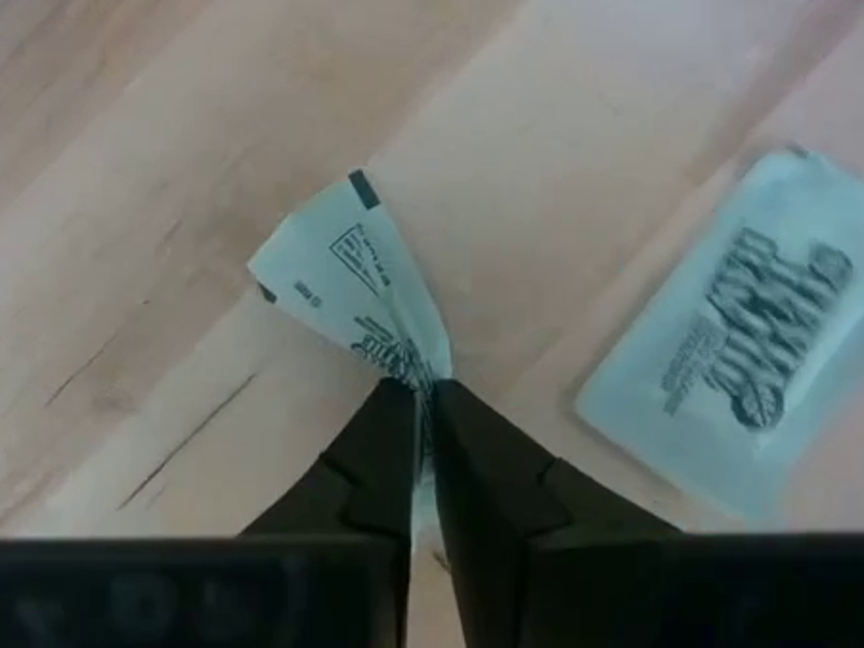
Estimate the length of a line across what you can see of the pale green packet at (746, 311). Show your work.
Real span ≈ 3.3 cm
Endpoints: (681, 263), (855, 391)
Span in the image = √((855 − 681)² + (391 − 263)²) = 216 px
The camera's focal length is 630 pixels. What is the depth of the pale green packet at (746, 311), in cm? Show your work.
Distance = focal length × real span / span in the image = 630 × 3.3 / 216 = 9.6 cm
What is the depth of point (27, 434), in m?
0.105
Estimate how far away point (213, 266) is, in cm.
10.4
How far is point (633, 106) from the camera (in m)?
0.101
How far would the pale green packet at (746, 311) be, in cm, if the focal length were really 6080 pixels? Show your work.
Distance = focal length × real span / span in the image = 6080 × 3.3 / 216 = 92.9 cm
